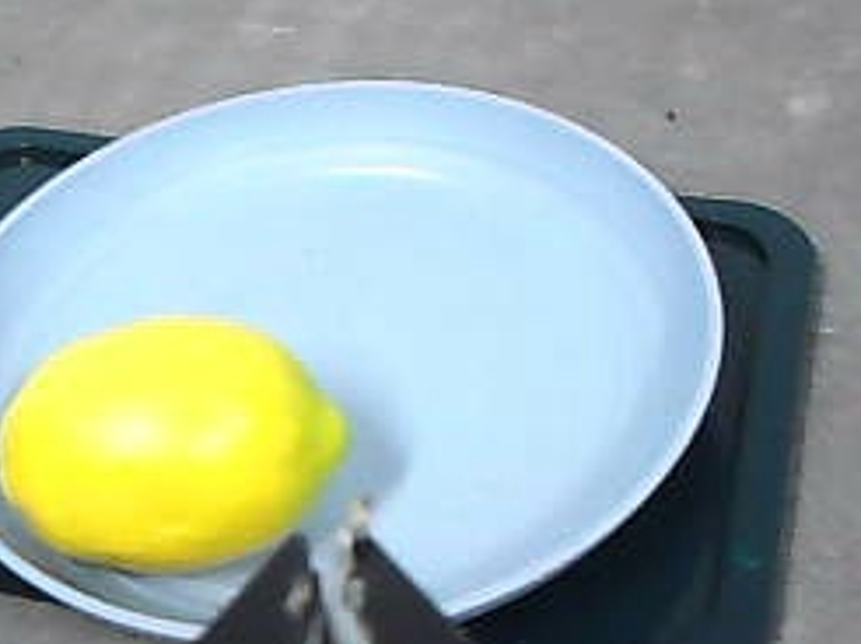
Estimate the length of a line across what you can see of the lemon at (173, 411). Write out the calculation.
Actual size ≈ 5.6 cm
Opposite edges: (173, 316), (173, 572)
Size in pixels = 572 - 316 = 256 px
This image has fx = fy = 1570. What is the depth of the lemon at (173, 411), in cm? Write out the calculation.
Distance from the camera = focal length × actual size / size in pixels = 1570 × 5.6 / 256 = 34.3 cm
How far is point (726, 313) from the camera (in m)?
0.414
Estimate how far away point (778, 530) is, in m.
0.359
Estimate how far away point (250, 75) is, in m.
0.532
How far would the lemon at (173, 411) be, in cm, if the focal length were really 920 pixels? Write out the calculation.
Distance from the camera = focal length × actual size / size in pixels = 920 × 5.6 / 256 = 20.1 cm
